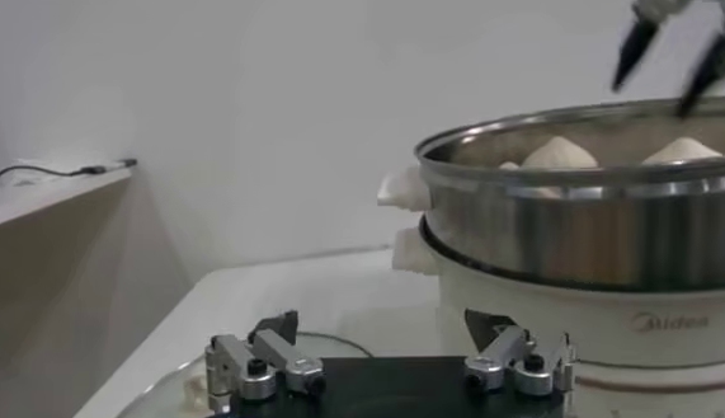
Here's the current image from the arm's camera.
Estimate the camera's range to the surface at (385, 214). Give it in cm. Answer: 74.1 centimetres
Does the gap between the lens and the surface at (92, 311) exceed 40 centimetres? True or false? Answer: true
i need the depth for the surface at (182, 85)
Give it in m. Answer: 0.701 metres
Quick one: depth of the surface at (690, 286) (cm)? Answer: 23.4 centimetres
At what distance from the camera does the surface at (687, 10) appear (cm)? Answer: 61.7 centimetres
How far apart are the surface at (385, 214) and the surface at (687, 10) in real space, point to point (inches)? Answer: 21.1 inches
